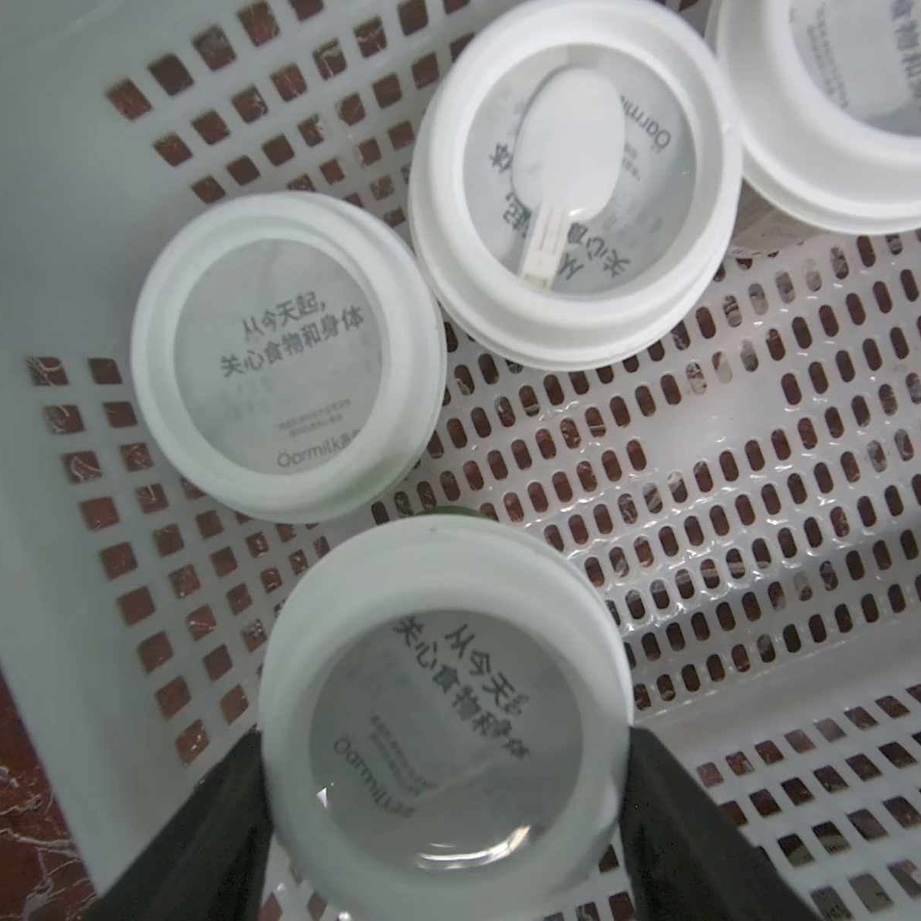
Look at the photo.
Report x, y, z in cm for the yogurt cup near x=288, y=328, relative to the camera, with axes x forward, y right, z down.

(11.9, -3.6, -2.8)

